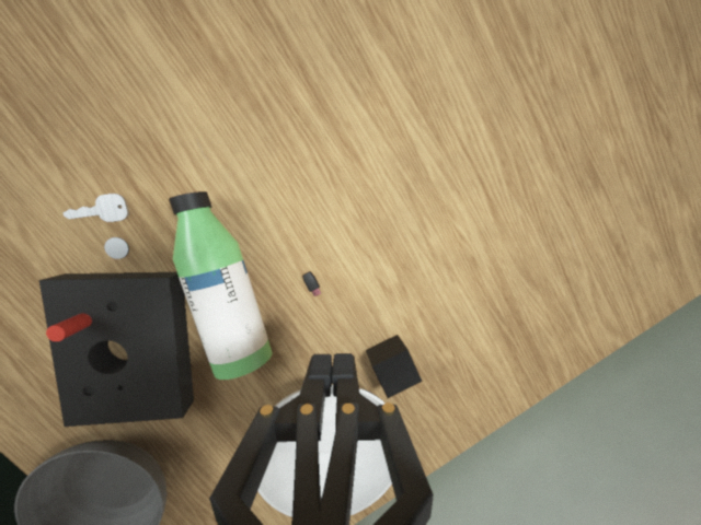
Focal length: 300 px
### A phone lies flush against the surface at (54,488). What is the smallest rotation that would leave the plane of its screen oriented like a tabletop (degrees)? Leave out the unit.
46

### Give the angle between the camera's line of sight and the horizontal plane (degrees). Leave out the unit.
78

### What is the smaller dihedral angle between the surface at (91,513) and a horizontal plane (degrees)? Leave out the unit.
39

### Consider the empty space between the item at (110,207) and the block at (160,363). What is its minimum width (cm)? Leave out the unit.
4.7

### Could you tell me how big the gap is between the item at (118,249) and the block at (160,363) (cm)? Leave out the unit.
1.3

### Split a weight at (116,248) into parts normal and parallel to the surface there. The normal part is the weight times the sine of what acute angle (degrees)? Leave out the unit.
90

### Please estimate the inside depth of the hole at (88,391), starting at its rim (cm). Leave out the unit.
0.3

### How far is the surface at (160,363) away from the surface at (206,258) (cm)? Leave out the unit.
11.6

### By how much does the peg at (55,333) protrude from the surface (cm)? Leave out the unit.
2.8

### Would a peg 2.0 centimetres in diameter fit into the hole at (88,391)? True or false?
False

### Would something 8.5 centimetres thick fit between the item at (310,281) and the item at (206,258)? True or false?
False

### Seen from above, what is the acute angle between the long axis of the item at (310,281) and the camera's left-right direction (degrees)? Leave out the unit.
64

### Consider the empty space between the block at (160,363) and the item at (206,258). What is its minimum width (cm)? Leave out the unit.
1.0

